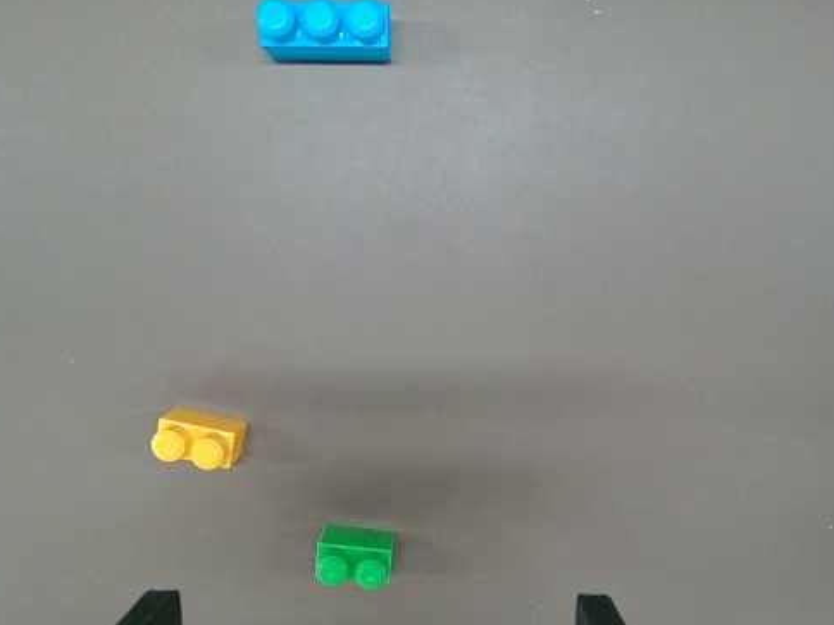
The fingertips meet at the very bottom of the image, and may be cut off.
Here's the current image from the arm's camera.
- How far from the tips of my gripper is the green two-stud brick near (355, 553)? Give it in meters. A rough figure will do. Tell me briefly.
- About 0.40 m.
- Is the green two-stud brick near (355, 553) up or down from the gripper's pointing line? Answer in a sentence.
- The gripper should go down.
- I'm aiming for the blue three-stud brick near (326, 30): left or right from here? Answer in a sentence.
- Pretty sure it's left.
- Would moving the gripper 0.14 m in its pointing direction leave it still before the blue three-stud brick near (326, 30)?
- yep
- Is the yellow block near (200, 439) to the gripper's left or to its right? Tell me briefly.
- Should be left.
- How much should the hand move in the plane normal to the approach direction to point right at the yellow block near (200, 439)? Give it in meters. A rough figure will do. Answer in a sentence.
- You'd move 0.16 m left and 0.03 m down.
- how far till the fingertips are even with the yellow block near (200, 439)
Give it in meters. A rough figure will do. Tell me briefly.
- Roughly 0.35 m ahead of the tips.
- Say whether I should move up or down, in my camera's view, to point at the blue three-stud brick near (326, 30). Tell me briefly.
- Up, in its own frame.
